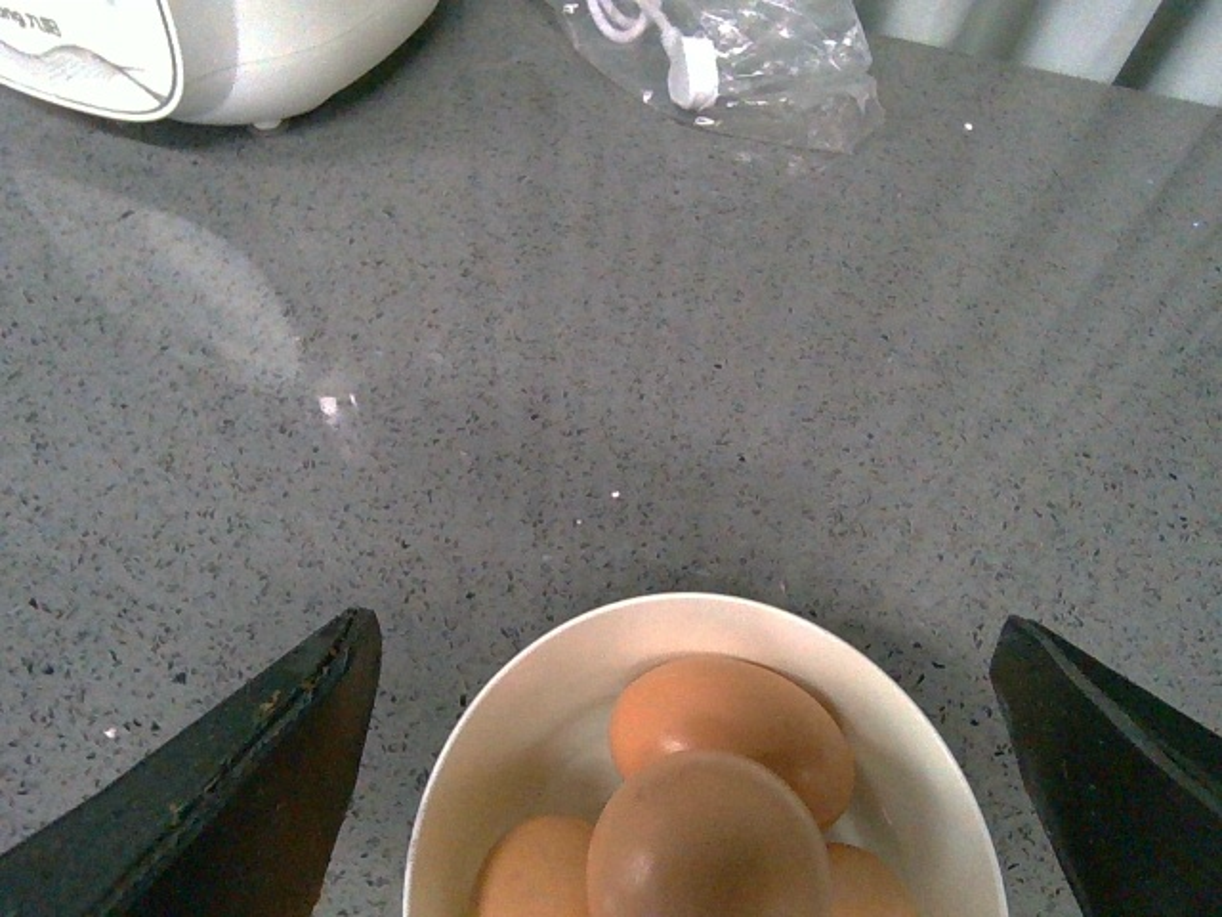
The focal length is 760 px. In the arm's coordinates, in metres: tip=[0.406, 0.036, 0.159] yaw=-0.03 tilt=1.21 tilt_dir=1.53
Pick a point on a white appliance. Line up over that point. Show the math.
White appliance: pixel (205, 62)
Where the gripper would land: (643, 759)
Gap right in the image ~ -0.167 m
Gap up in the image ~ 0.258 m
Image right, in the arm's axes = (cos(yaw), sin(yaw)) = (cos(-0.03), sin(-0.03)) = (1.000, -0.030)
Image up, in the arm's axes = (-sin(yaw), cos(yaw)) = (0.030, 1.000)
Move = gap right * image right + gap up * image up = -0.167 * (1.000, -0.030) + 0.258 * (0.030, 1.000) = (-0.159, 0.263) m
Goal = tip + move = (0.406, 0.036) + (-0.159, 0.263) = (0.247, 0.299) m
Distance to move = sqrt((-0.159)**2 + 0.263**2) = 0.307 m
Already lined up (within 0.02 m)? 0.307 >= 0.02, so no
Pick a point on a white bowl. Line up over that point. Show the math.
White bowl: pixel (524, 755)
Where the gripper would land: (643, 759)
Gap right in the image ~ -0.025 m
Gap up in the image ~ 0.013 m
Image right, in the arm's axes = (cos(yaw), sin(yaw)) = (cos(-0.03), sin(-0.03)) = (1.000, -0.030)
Image up, in the arm's axes = (-sin(yaw), cos(yaw)) = (0.030, 1.000)
Move = gap right * image right + gap up * image up = -0.025 * (1.000, -0.030) + 0.013 * (0.030, 1.000) = (-0.025, 0.014) m
Goal = tip + move = (0.406, 0.036) + (-0.025, 0.014) = (0.381, 0.050) m
Distance to move = sqrt((-0.025)**2 + 0.014**2) = 0.029 m
Already lined up (within 0.02 m)? 0.029 >= 0.02, so no
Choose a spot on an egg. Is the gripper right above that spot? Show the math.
Egg: pixel (697, 702)
Where the gripper would land: (643, 759)
Gap right in the image ~ 0.014 m
Gap up in the image ~ 0.022 m
Image right, in the arm's axes = (cos(yaw), sin(yaw)) = (cos(-0.03), sin(-0.03)) = (1.000, -0.030)
Image up, in the arm's axes = (-sin(yaw), cos(yaw)) = (0.030, 1.000)
Move = gap right * image right + gap up * image up = 0.014 * (1.000, -0.030) + 0.022 * (0.030, 1.000) = (0.015, 0.022) m
Goal = tip + move = (0.406, 0.036) + (0.015, 0.022) = (0.421, 0.058) m
Distance to move = sqrt(0.015**2 + 0.022**2) = 0.027 m
Lined up (within 0.02 m)? 0.027 >= 0.02, so no
